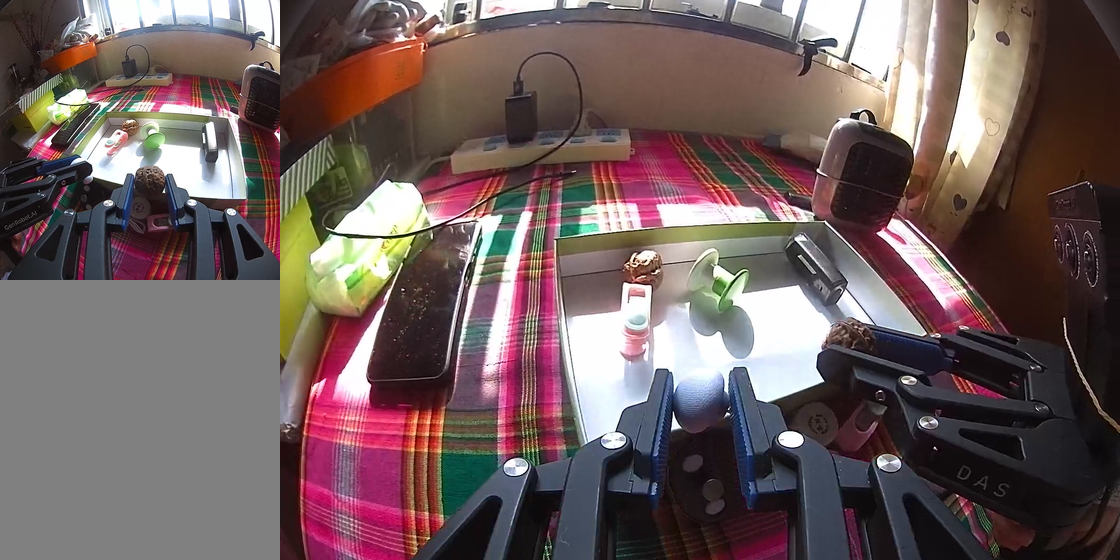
point 185,245 distance to camera (inches) = 4.3
point 117,144 distance from viewpoint (inches) = 9.0
which farther the brown walnut located at 150,182 or the silver tray located at 238,172 = silver tray
point 175,52 distance from the silver tray located at 238,172 (inches) = 19.6
farther one between point 102,253 and point 125,42 = point 125,42
the brown walnut located at 150,182–point 185,245 distance (inches) = 3.7
point 175,52 distance from viewpoint (inches) = 17.1
